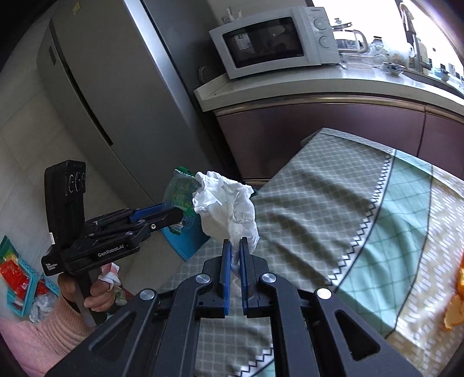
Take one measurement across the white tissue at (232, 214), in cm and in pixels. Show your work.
Real span ≈ 4.4 cm
Edges: (201, 219), (254, 212)
Span in pixels = √((254 − 201)² + (219 − 212)²) = 53 px
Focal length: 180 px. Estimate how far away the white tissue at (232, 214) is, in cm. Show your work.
Distance from the camera = focal length × real span ÷ span in pixels = 180 × 4.4 ÷ 53 = 14.9 cm
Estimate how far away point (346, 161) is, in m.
0.245
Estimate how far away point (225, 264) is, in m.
0.097
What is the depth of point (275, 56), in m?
0.477
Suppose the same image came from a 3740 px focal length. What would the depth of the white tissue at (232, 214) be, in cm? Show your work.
Distance from the camera = focal length × real span ÷ span in pixels = 3740 × 4.4 ÷ 53 = 310.5 cm
